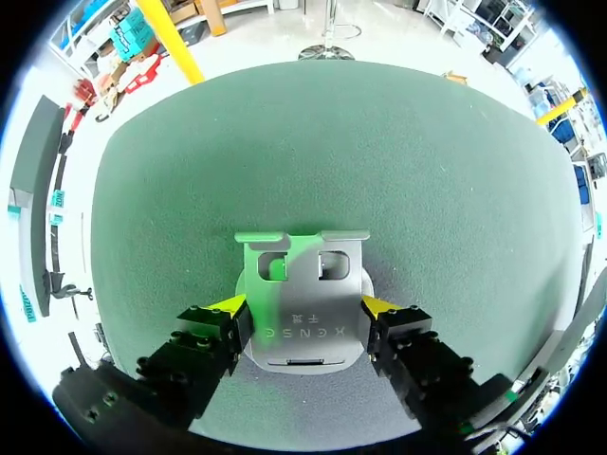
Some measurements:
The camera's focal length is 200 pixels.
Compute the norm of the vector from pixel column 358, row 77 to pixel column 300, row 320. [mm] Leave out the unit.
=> 175
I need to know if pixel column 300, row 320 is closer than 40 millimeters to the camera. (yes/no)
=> No.
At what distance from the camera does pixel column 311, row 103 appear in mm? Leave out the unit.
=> 122
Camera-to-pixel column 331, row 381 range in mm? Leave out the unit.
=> 103
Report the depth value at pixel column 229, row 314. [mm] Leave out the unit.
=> 75
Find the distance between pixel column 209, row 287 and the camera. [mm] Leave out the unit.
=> 110
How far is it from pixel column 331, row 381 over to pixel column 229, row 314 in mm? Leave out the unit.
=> 89
